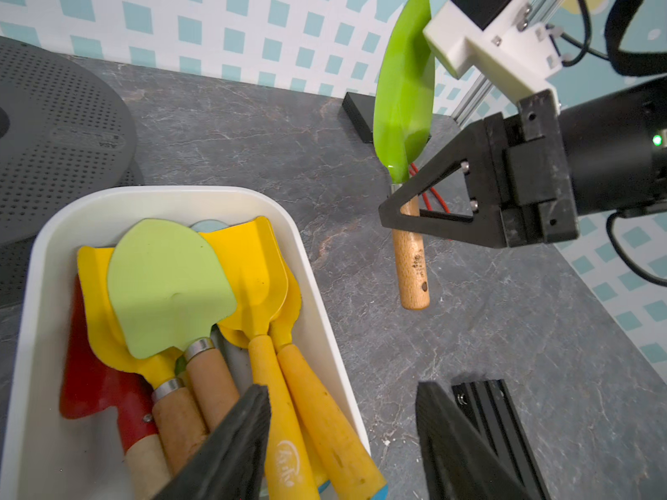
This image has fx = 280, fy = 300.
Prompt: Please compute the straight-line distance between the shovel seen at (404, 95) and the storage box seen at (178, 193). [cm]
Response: Just about 17.9 cm.

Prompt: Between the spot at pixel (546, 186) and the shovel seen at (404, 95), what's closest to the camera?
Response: The spot at pixel (546, 186) is nearer the lens.

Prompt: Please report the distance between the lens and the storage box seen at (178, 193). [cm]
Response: Its depth is about 21.4 cm.

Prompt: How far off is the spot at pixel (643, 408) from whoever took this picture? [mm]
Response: Maybe 408 mm.

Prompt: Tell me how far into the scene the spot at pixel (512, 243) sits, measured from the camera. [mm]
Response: Estimated at 151 mm.

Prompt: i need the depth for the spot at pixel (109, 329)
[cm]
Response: 18.0 cm.

